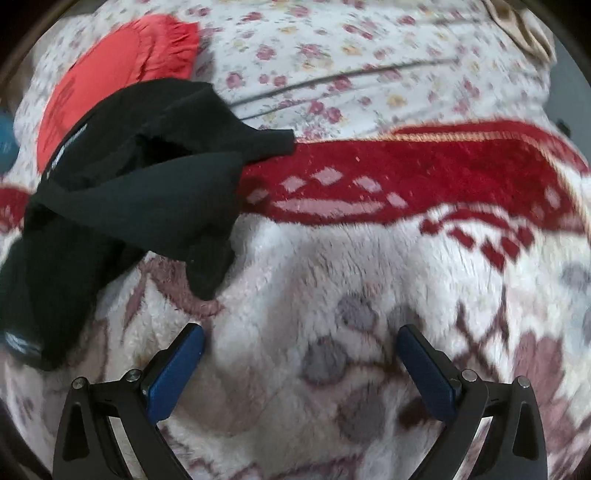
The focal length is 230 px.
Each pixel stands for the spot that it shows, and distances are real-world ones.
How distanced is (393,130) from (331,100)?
9.4cm

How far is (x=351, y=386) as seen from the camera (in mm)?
81

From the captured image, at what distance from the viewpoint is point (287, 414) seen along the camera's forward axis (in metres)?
0.076

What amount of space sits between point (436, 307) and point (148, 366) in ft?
0.453

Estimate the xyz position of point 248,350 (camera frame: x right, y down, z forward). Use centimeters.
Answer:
(-2.2, 3.9, 9.3)

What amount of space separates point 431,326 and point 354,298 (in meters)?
0.045

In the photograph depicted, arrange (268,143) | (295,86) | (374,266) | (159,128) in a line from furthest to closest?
(295,86)
(268,143)
(159,128)
(374,266)

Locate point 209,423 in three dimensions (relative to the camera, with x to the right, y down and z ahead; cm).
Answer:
(-3.8, 7.1, 7.6)

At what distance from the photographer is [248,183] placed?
0.174 m

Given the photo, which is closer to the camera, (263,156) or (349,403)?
(349,403)

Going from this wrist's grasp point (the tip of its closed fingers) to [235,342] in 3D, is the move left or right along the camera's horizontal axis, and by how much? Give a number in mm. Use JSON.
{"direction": "left", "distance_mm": 29}

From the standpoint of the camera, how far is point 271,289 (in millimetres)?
110

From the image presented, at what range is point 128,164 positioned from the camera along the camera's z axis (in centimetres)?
13.9

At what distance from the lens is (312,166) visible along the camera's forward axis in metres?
0.181

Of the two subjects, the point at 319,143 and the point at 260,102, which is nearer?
the point at 319,143

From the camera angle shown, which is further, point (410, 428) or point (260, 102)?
point (260, 102)

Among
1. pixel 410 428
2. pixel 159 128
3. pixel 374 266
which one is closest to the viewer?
pixel 410 428

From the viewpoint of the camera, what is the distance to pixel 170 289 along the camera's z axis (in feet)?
0.368

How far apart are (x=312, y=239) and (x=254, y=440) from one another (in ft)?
0.346

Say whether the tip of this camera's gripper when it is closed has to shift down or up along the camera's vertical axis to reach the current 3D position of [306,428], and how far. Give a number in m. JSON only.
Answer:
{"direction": "down", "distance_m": 0.029}

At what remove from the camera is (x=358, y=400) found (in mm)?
78

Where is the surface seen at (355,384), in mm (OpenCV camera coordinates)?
(24, 50, 81)

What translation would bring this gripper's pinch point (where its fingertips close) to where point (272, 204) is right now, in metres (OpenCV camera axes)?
(-0.018, -0.076, 0.023)

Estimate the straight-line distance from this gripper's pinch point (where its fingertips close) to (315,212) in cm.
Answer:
7.0

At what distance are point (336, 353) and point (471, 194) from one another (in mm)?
183

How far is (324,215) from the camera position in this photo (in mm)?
138

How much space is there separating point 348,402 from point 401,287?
0.220ft
